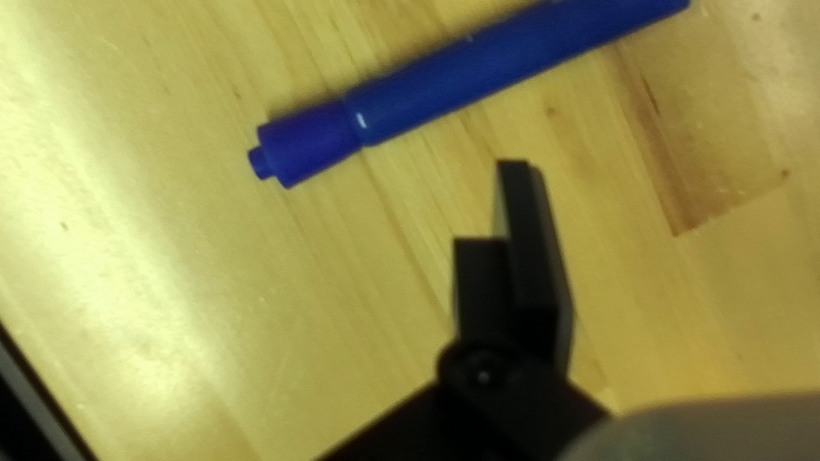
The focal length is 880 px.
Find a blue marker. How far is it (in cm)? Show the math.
Location: (489, 66)
Edge pixels: (454, 39), (482, 98)
Apparent size = sqrt((482 - 454)**2 + (98 - 39)**2) = 65 px
Physical size ~ 1.6 cm
Depth = focal length * physical size / apparent size = 880 * 1.6 / 65 = 21.7 cm
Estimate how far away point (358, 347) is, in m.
0.261
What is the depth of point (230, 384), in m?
0.261
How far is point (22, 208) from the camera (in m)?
0.239
